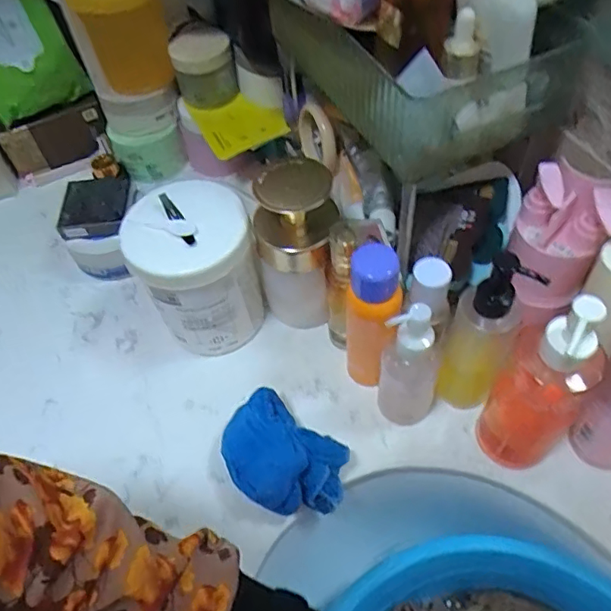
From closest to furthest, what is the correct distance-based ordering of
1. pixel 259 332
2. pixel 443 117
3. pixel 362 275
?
pixel 443 117
pixel 362 275
pixel 259 332

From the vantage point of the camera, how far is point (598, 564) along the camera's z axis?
44.0 cm

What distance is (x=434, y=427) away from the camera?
495 mm

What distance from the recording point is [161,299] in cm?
47.8

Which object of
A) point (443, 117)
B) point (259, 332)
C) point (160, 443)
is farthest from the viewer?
point (259, 332)

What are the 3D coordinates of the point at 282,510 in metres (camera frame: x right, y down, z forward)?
(-0.018, 0.162, 0.430)

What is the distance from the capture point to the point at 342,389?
52.6cm

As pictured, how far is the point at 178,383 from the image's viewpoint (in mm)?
541

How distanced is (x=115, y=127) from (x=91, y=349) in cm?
28.6

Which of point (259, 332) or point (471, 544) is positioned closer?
point (471, 544)

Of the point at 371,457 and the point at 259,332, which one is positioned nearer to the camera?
the point at 371,457

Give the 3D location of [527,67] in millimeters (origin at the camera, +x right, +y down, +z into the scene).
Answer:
(142, -152, 349)

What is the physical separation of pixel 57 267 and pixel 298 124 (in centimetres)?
32.2

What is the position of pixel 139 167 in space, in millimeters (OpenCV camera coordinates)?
(-210, -174, 687)

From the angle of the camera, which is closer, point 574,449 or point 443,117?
point 443,117

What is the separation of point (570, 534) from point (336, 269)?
0.29 meters

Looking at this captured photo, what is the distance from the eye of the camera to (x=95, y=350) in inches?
22.32

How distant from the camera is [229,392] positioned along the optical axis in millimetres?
532

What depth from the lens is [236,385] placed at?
538 millimetres

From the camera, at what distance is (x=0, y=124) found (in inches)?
25.73

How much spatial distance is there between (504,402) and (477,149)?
0.19m

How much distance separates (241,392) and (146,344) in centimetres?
12.2

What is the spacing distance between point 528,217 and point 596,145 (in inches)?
2.91
